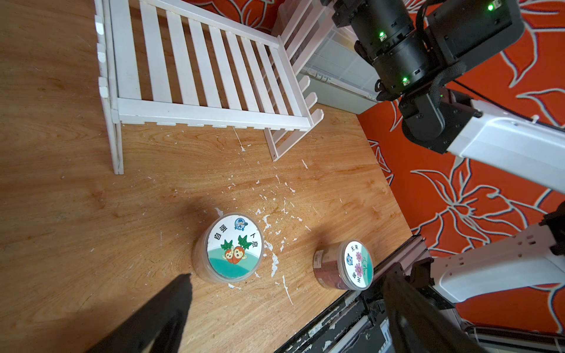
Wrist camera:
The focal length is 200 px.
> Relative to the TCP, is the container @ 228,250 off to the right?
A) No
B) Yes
A
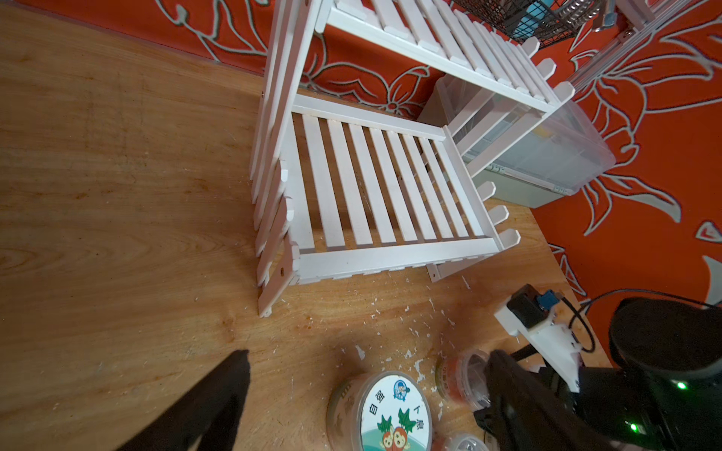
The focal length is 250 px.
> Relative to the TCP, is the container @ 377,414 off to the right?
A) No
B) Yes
B
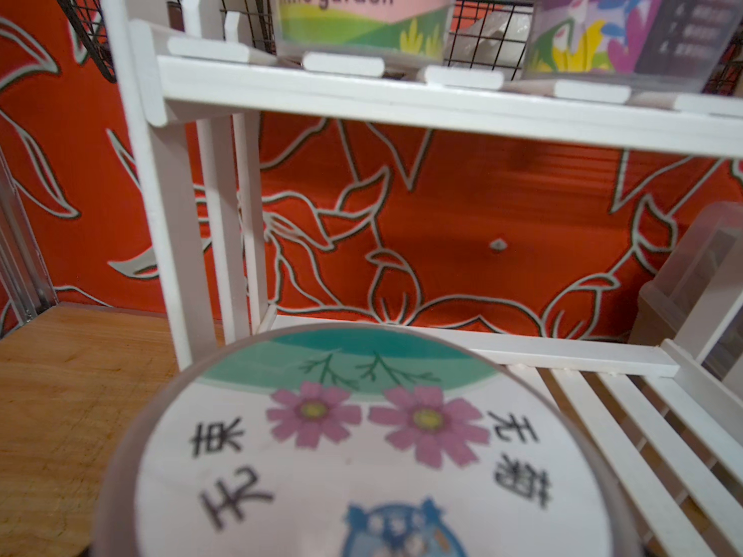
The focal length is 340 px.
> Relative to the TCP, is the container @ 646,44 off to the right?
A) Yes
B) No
A
